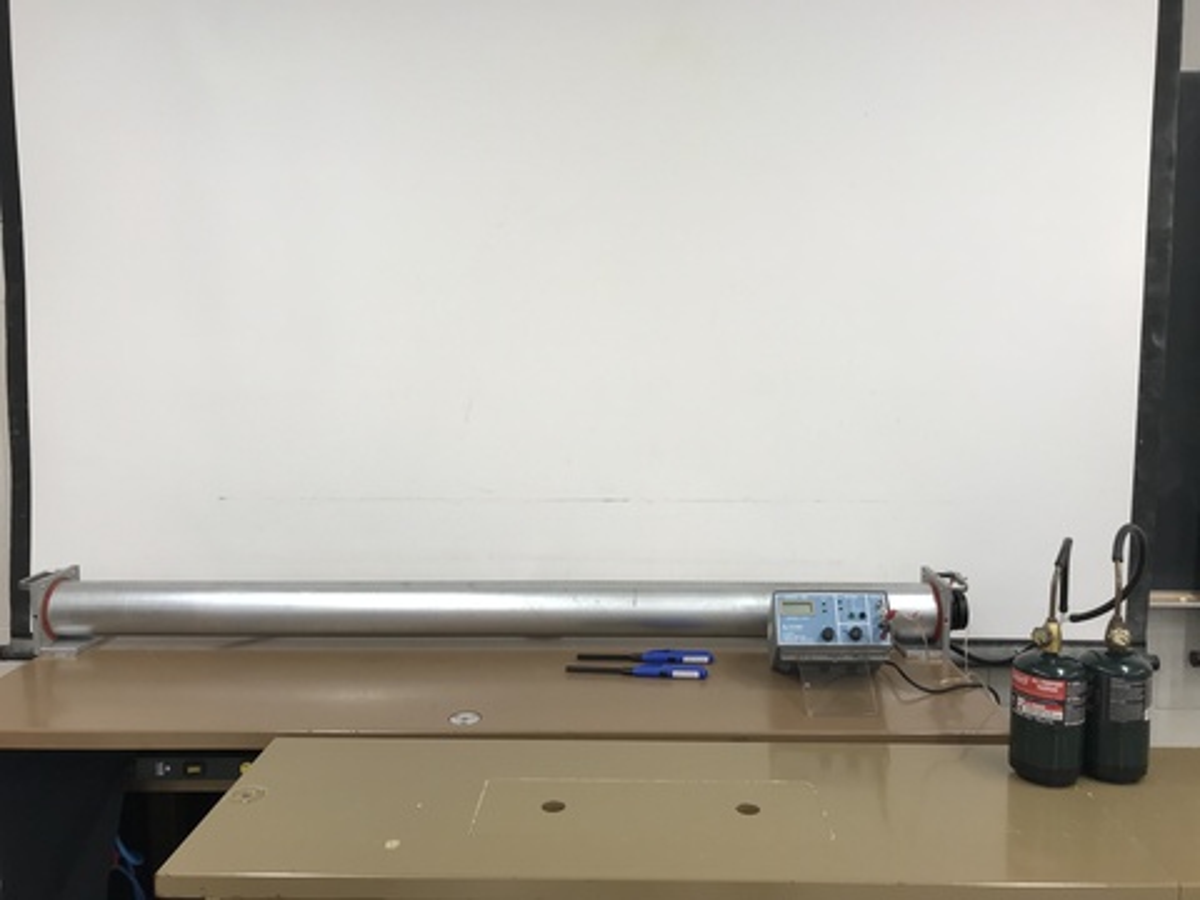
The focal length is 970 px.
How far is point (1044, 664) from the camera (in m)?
1.363
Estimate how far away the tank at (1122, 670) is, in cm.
142.3
